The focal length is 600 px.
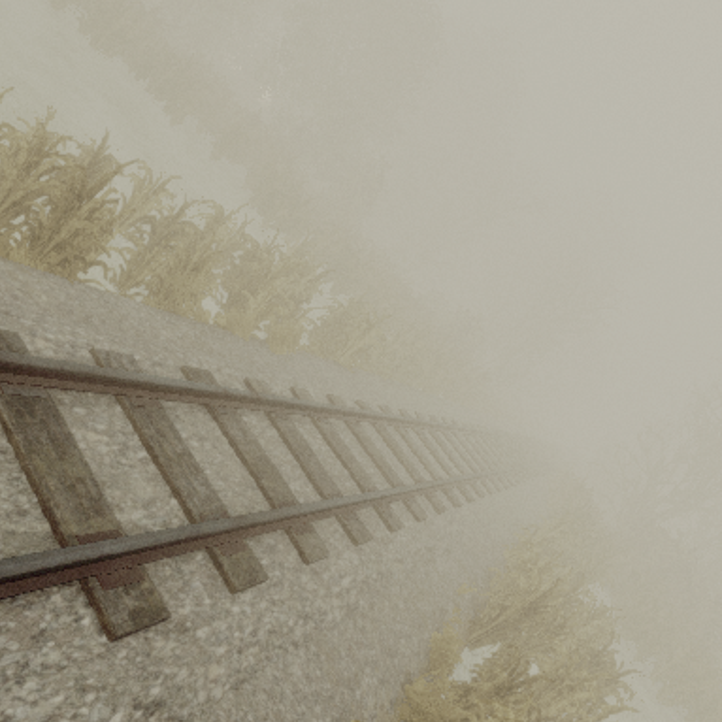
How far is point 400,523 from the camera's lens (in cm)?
825

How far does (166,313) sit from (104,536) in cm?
439

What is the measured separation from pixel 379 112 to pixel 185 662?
34.9 metres

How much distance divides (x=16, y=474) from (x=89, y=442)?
78 centimetres

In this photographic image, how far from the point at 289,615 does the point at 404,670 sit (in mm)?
1953

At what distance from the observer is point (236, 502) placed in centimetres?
550

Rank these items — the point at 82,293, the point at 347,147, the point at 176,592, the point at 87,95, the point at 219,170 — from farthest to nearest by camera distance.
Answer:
the point at 347,147
the point at 219,170
the point at 87,95
the point at 82,293
the point at 176,592

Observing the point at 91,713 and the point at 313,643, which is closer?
the point at 91,713

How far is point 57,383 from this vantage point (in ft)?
15.0

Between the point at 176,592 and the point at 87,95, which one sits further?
the point at 87,95

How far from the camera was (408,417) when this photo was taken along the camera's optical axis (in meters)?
12.4

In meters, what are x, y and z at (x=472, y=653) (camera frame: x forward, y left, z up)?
(9.33, -1.76, -4.62)

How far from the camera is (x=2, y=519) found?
11.3 feet

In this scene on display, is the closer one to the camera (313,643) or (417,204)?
(313,643)

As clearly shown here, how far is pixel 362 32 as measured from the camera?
31.2m

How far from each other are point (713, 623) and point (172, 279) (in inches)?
1035

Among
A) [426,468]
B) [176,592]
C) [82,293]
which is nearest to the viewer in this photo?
[176,592]

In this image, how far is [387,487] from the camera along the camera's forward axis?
357 inches

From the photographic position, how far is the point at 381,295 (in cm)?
2116

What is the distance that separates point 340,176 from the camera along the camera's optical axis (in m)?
34.7

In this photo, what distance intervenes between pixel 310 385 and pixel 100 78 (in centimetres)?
1341

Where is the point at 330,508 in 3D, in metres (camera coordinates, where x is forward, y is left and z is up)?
(6.45, 0.32, -1.60)

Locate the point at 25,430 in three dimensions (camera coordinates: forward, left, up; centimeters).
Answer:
(400, 223, -47)
